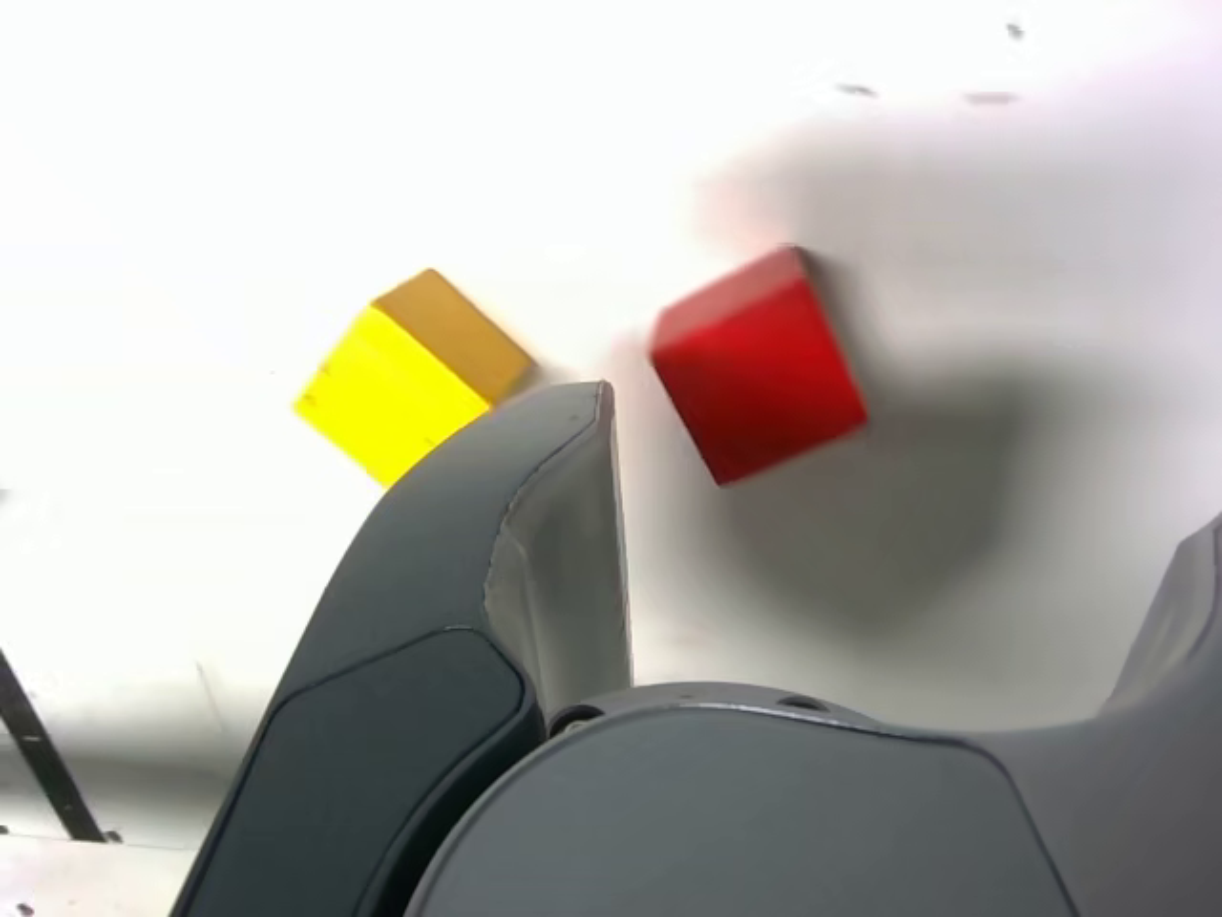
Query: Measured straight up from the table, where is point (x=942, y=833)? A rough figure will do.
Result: 0.17 meters
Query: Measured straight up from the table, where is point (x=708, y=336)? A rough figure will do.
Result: 0.04 meters
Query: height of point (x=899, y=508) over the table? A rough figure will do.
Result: 0.00 meters
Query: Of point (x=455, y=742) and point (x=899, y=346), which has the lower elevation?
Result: point (x=899, y=346)
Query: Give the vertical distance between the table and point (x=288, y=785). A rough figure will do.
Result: 0.17 meters
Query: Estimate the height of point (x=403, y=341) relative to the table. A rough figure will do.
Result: 0.04 meters
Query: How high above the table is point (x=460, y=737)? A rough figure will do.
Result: 0.16 meters
